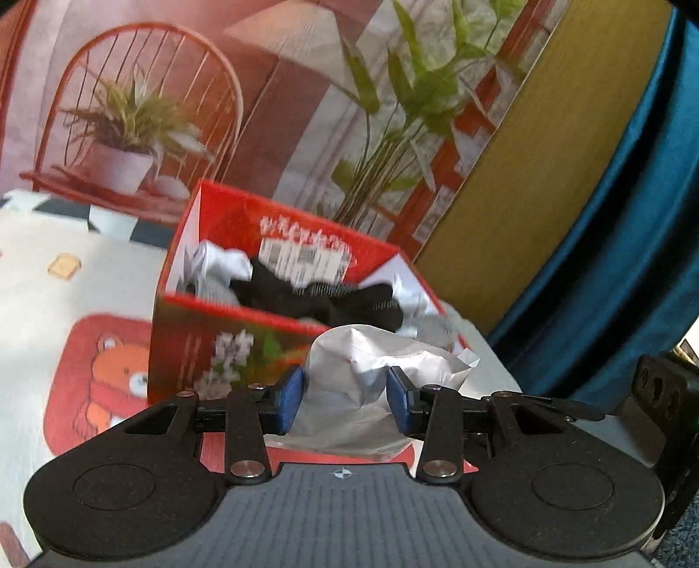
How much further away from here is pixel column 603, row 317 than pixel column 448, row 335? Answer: Around 17.2 centimeters, I think.
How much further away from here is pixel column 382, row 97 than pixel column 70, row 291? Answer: Around 29.1 centimeters, I think.
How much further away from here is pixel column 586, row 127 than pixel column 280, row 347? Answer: Around 34.4 centimeters, I think.
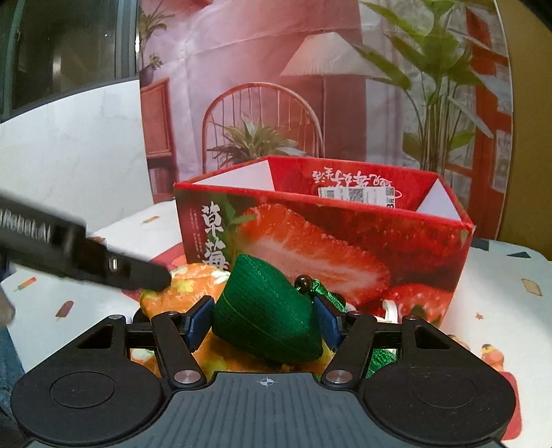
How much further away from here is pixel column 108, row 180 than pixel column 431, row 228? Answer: Around 91.3 centimeters, I think.
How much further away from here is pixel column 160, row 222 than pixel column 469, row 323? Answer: Around 33.0 centimeters, I think.
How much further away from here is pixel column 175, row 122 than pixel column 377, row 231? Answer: Around 64.4 centimeters, I think.
